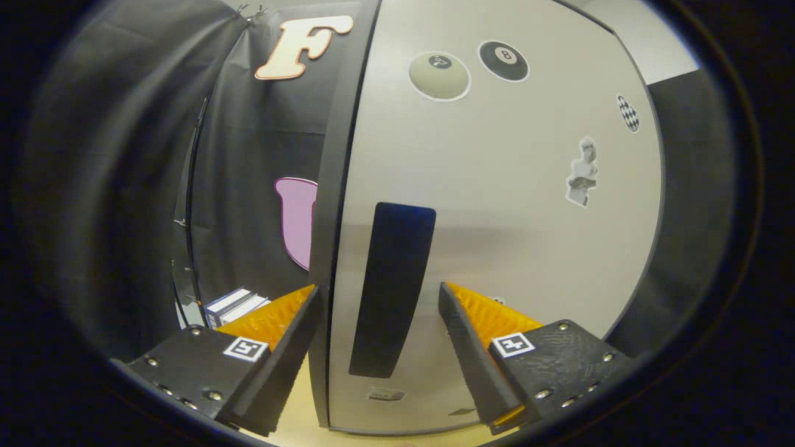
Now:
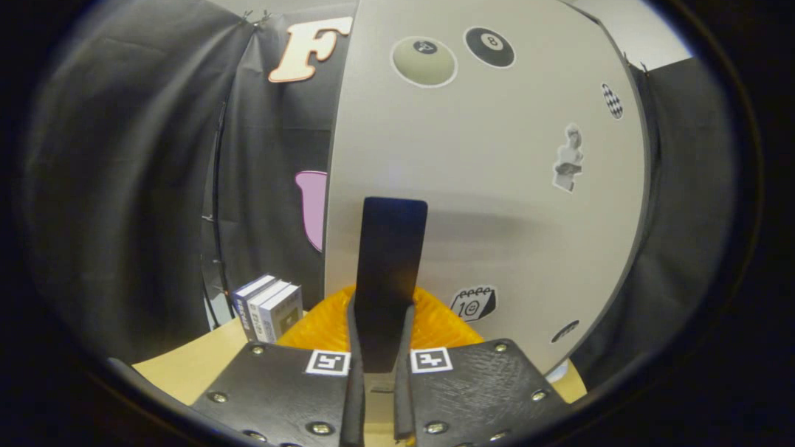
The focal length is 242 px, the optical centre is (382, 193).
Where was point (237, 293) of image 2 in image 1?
[209, 307]
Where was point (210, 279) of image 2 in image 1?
[182, 286]
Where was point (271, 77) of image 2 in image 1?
[258, 74]
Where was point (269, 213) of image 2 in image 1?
[246, 221]
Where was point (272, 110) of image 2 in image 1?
[255, 109]
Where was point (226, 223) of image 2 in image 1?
[200, 229]
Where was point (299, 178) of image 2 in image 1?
[279, 184]
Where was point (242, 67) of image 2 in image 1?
[229, 62]
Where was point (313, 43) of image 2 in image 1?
[306, 41]
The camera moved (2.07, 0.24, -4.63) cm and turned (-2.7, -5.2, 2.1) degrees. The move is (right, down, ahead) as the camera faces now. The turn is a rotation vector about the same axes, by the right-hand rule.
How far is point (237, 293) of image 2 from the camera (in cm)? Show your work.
In image 1: (209, 307)
Lens distortion: too large to triangulate
Depth ≈ 39.1 cm
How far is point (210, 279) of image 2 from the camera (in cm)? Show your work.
In image 1: (182, 286)
Lens distortion: too large to triangulate
Depth ≈ 65.0 cm
